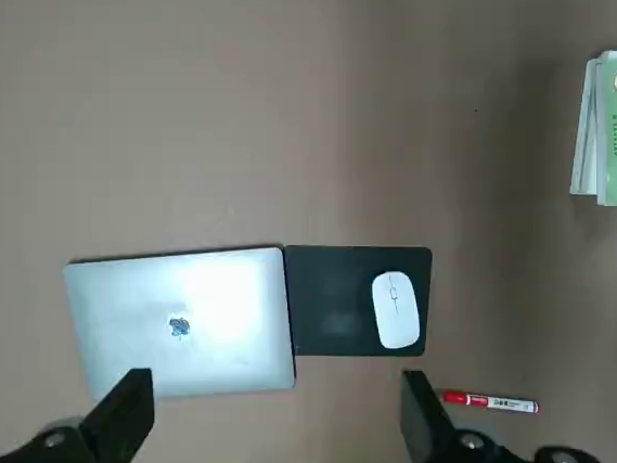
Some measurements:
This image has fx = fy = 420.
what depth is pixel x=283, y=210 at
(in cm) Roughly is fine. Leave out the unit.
58
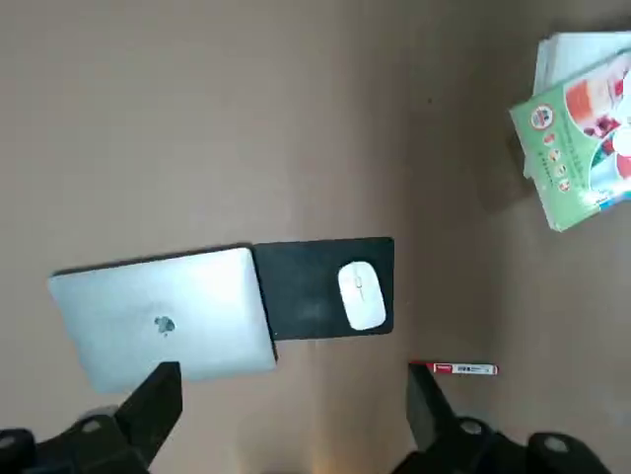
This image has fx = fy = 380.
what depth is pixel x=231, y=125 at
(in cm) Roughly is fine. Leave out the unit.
51
